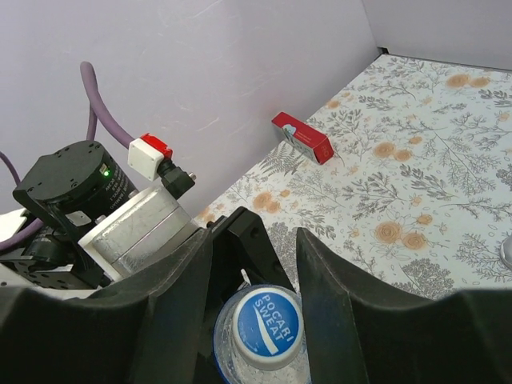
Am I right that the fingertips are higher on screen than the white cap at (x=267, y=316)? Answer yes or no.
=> Yes
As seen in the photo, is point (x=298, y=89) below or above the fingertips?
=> Above
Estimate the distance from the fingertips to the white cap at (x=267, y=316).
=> 1.5 inches
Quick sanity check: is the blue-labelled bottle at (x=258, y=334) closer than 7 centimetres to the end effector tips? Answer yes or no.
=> Yes
